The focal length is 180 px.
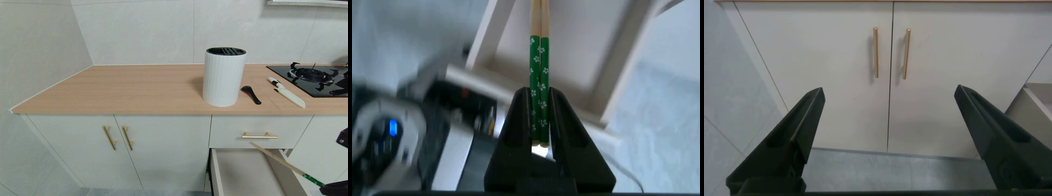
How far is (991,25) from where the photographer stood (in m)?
0.380

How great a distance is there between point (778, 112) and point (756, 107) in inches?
3.82

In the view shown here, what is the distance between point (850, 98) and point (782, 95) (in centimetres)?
23.1

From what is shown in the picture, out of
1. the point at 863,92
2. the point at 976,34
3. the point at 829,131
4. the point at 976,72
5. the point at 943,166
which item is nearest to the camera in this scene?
the point at 976,34

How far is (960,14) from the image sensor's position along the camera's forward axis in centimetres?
37.1

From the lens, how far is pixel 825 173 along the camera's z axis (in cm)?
81.8

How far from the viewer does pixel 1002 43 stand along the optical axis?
407 mm

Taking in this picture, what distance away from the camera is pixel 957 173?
80.9 cm

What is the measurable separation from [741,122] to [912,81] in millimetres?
503

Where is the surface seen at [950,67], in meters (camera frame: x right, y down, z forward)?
(0.192, -0.088, 0.463)

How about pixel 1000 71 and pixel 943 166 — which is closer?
pixel 1000 71

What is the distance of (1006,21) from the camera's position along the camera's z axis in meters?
0.373

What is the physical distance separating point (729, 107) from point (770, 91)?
0.142m

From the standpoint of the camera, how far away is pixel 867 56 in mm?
462

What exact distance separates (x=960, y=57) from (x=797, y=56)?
0.432m

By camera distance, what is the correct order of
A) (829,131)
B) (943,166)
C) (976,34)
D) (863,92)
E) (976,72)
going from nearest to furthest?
(976,34) < (976,72) < (863,92) < (829,131) < (943,166)

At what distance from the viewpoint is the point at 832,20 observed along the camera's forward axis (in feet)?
1.329

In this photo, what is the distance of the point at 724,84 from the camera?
17.26 inches

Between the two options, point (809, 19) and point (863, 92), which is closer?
point (809, 19)

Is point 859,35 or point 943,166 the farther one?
point 943,166

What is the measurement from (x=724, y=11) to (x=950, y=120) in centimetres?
71.0

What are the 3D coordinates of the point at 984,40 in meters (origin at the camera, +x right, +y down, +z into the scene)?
(0.250, -0.138, 0.407)

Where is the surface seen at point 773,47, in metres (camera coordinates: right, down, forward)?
(-0.279, -0.142, 0.470)
